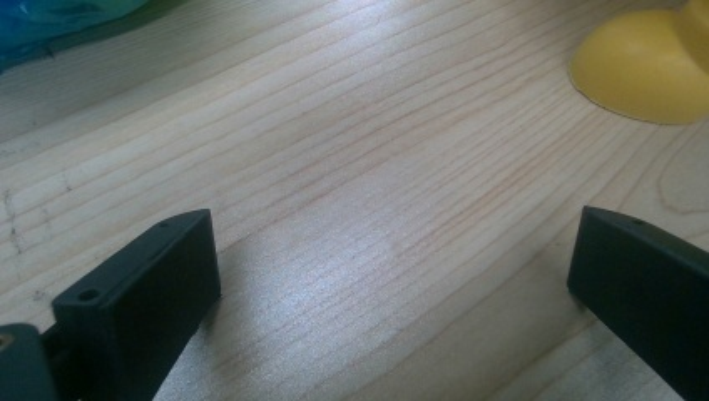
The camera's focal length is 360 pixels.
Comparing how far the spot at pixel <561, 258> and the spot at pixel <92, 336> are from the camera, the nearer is the spot at pixel <92, 336>.
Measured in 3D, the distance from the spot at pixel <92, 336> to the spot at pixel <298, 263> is five centimetres.
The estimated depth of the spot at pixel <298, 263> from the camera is ten centimetres.
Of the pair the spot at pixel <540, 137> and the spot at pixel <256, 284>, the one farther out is the spot at pixel <540, 137>.
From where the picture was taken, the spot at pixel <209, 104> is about twelve centimetres away.
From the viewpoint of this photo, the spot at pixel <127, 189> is eleven centimetres away.
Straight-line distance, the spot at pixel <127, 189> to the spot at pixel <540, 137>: thirteen centimetres.
